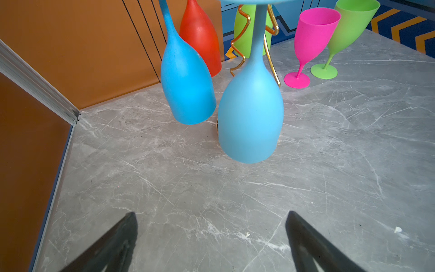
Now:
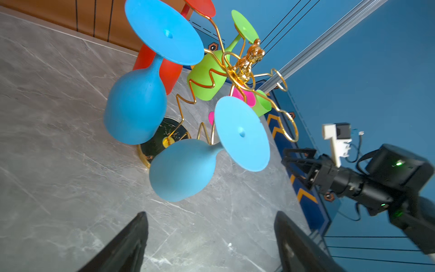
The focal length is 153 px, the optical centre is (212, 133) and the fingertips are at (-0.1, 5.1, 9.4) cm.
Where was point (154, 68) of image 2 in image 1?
[169, 28]
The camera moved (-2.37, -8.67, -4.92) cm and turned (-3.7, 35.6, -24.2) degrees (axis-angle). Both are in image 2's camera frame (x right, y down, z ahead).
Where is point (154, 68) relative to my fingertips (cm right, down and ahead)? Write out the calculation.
In image 1: (169, 28)
Lens distortion: small
With the camera's turn undone = (169, 28) rotated by (3.7, -35.6, 24.2) degrees = (107, -67)
Parallax in y = -67 − 68 = -135 px
Pixels from centre = -67 − 133 = -200 px
Depth = (focal length × move down − pixels from centre × move ahead) / parallax = (153 × (-8.67) − (-200) × (-4.92)) / (-135) = (-1326.51 − 984) / (-135) = -2310.51 / (-135) = 17.1 cm
Right of the camera ≈ -6.5 cm
Down from the camera ≈ -6.8 cm
From the fingertips = (right, down, depth) − fingertips = (-6.5, -6.8, 17.1) − (-0.1, 5.1, 9.4) = (-6.4, -11.9, 7.7) cm
If I closed now, would that point be between the fingertips? no
